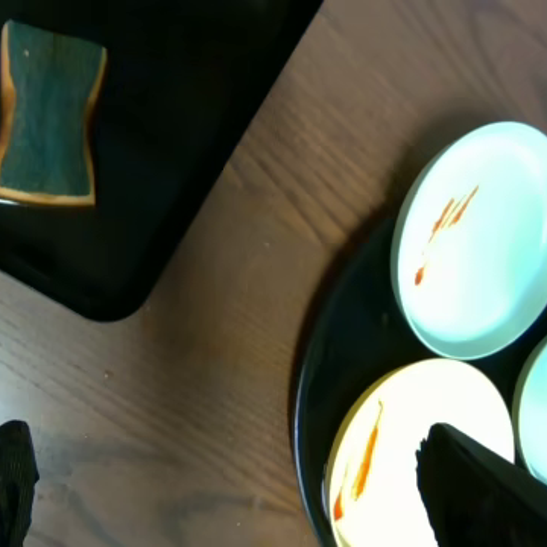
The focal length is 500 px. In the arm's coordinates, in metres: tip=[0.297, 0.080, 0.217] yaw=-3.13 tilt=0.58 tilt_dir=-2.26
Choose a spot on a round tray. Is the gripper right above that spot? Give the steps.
Round tray: pixel (360, 344)
Spot straight below the gripper: (83, 320)
Offset right in the image ≈ 0.204 m
Offset up in the image ≈ -0.025 m
Image right, in the arm's axes = (cos(yaw), sin(yaw)) = (cos(-3.13), sin(-3.13)) = (-1.000, -0.012)
Image up, in the arm's axes = (-sin(yaw), cos(yaw)) = (0.012, -1.000)
Move = offset right × image right + offset up × image up = 0.204 × (-1.000, -0.012) + (-0.025) × (0.012, -1.000) = (-0.204, 0.023) m
New position = tip + move = (0.297, 0.080) + (-0.204, 0.023) = (0.093, 0.103) m
Distance to move = √((-0.204)² + 0.023²) = 0.205 m
Lined up (within 0.02 m)? 0.205 ≥ 0.02, so no
